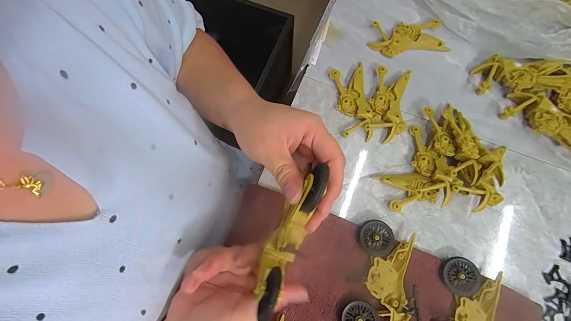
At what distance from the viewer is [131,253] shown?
21.9 centimetres

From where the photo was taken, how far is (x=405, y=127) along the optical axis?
34.1 cm

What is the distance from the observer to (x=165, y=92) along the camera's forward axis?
0.819 ft

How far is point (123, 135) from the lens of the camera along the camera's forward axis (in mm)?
208

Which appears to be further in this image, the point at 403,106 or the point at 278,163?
the point at 403,106

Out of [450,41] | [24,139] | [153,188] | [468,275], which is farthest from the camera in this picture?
[450,41]

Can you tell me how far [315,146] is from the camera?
21.5cm

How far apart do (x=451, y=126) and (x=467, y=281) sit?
170 millimetres

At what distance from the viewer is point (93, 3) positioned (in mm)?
196

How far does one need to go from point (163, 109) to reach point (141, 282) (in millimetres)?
146

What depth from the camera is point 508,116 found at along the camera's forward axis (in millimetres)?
345

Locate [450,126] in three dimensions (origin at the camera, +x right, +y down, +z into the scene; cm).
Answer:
(19.4, -4.0, 32.5)

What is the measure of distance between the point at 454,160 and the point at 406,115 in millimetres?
79

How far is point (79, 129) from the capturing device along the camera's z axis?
184 millimetres

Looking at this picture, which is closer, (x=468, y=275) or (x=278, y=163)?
(x=278, y=163)

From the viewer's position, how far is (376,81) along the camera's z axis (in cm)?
36.5

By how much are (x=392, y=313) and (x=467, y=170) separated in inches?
6.95

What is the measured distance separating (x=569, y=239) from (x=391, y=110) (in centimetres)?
24.7

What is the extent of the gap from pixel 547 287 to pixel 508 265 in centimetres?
4.4

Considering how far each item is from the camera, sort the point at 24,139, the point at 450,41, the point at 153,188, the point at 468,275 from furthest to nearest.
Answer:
the point at 450,41
the point at 468,275
the point at 153,188
the point at 24,139

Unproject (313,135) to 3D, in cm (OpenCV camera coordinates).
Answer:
(2.2, -2.0, 21.6)

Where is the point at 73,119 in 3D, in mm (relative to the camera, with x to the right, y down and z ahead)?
(-139, -27, 181)

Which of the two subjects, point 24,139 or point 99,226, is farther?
point 99,226
